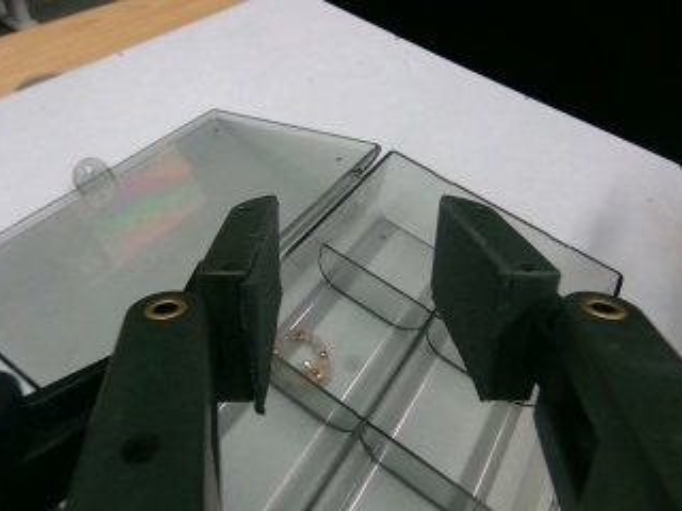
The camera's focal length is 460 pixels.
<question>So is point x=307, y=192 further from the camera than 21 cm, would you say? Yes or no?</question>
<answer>yes</answer>
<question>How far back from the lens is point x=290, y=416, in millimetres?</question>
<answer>188 mm</answer>
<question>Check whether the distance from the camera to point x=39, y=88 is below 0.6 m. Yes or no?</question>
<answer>yes</answer>
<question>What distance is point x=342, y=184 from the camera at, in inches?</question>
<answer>8.7 in</answer>
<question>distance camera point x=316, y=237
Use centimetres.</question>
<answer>20.8 cm</answer>
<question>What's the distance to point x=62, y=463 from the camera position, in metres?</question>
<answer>0.065 m</answer>
